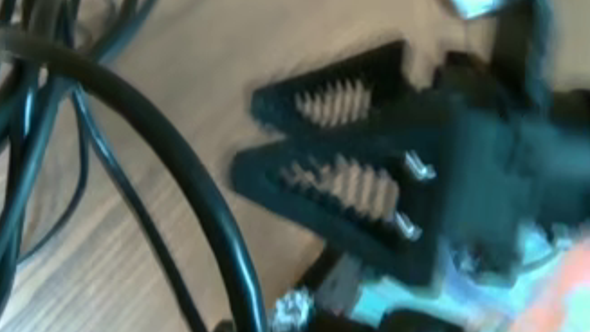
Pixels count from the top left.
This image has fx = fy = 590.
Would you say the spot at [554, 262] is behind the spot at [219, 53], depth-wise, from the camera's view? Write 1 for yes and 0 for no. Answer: 1
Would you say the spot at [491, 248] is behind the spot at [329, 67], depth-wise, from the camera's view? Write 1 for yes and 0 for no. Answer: 0
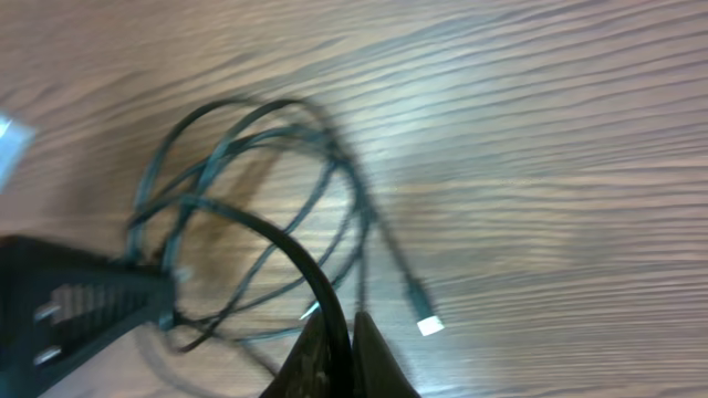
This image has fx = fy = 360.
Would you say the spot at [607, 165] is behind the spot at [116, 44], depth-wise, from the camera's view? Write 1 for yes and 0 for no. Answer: 0
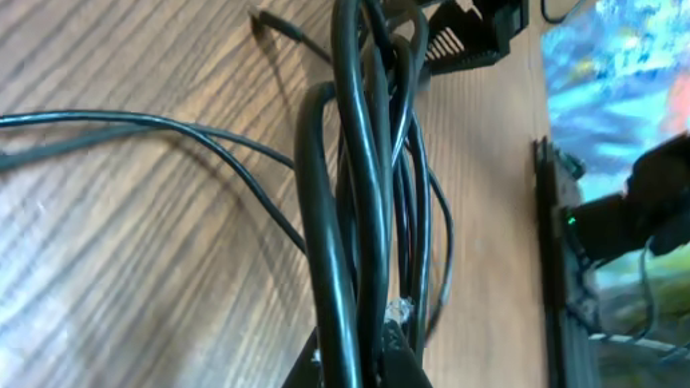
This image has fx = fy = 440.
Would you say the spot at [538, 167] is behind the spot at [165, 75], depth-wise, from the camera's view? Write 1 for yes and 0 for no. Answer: 1
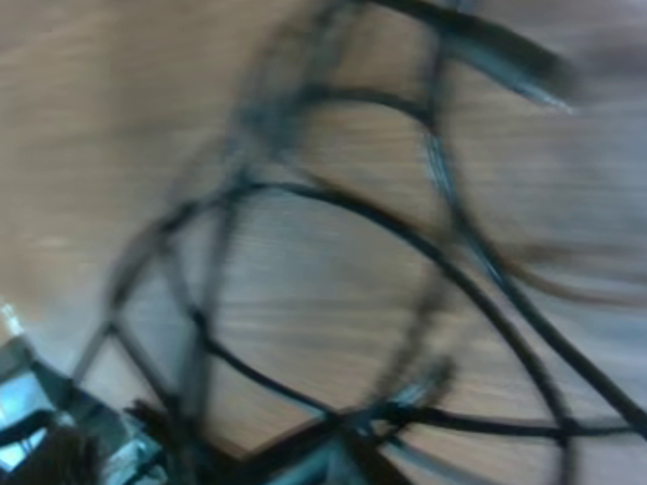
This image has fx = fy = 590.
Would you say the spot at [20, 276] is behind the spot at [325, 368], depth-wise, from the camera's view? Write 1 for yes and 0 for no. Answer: 1
